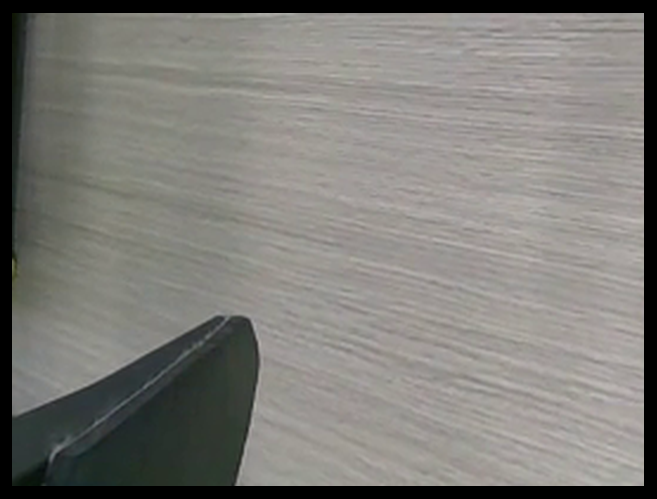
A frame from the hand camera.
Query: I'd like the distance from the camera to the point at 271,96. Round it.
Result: In camera coordinates, the point at 271,96 has a depth of 44 centimetres.
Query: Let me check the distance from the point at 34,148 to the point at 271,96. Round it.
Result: Taking depth into account, the point at 34,148 and the point at 271,96 are 23 centimetres apart.
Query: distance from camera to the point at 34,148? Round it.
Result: Looking through the camera, the point at 34,148 is about 60 centimetres away.
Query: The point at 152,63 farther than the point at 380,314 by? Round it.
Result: The range offset of the point at 152,63 beyond the point at 380,314 is 12 centimetres.
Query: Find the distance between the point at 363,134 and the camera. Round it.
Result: Measured from the camera, the point at 363,134 is 39 centimetres away.
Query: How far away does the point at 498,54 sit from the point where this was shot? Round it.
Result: The point at 498,54 is at a depth of 34 centimetres.
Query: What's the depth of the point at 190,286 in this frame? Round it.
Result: The distance between the lens and the point at 190,286 is 49 centimetres.
